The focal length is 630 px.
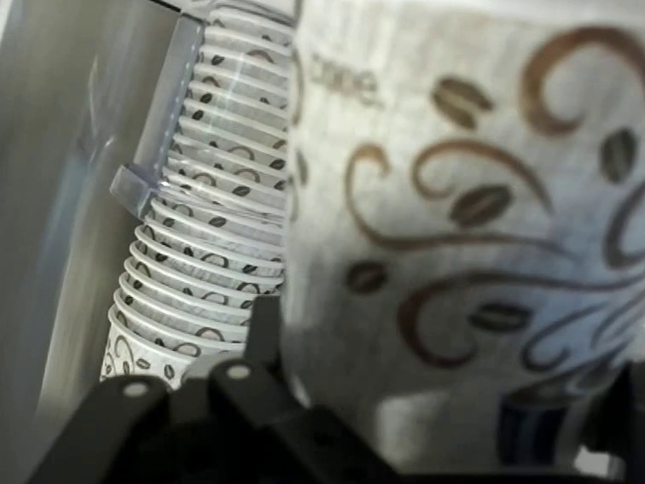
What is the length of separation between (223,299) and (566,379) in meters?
0.234

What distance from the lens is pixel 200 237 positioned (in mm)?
316

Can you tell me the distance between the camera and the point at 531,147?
84mm

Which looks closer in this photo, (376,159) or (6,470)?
(376,159)

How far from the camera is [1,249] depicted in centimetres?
39.5

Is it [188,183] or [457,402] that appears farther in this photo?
[188,183]

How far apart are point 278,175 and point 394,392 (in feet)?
0.727

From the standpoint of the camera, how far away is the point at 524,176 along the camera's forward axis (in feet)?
0.283

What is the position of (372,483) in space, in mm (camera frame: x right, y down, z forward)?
(7, 32, 84)

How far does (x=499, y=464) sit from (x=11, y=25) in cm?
34.2

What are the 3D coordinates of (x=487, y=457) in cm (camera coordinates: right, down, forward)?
(3.0, 4.0, 11.6)

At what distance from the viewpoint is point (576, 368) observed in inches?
4.22

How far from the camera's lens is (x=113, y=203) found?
1.398ft

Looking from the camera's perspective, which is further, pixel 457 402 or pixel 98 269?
pixel 98 269

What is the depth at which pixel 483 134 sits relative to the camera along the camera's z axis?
8.5 centimetres

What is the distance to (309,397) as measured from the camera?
12.1cm

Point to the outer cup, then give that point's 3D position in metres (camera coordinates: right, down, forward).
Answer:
[491, 193], at (0.023, -0.007, 0.088)

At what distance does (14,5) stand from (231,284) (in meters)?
0.194
